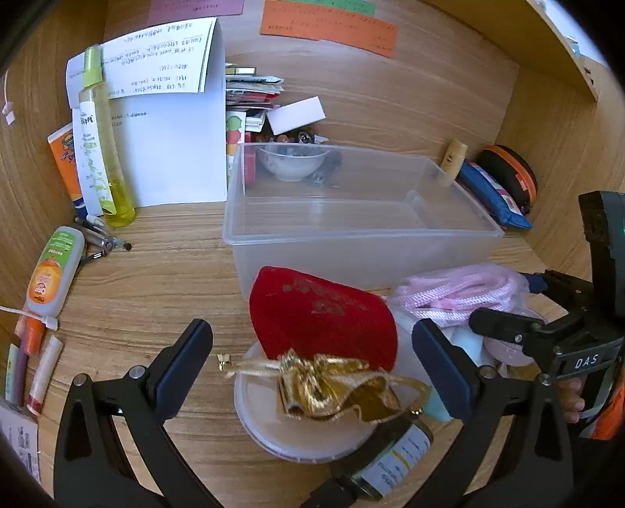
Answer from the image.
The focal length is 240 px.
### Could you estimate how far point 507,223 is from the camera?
30.6 centimeters

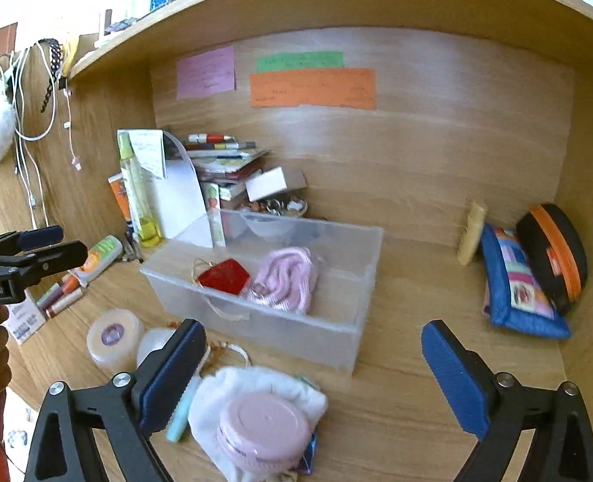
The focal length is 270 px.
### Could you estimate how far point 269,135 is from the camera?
43.7 centimeters

